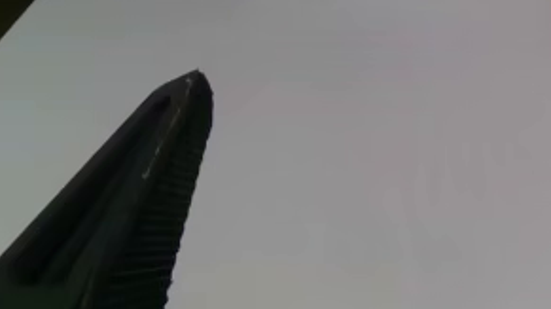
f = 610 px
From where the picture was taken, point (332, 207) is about 29.8 cm away.
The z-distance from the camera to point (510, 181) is 29.2 cm.
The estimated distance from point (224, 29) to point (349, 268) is 21.9 cm.
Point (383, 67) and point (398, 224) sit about 12.6 cm from each other.
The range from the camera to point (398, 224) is 28.3 cm.
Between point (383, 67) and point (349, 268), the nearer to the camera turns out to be point (349, 268).
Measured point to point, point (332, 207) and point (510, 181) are 8.9 cm apart.
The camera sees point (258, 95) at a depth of 37.0 cm.
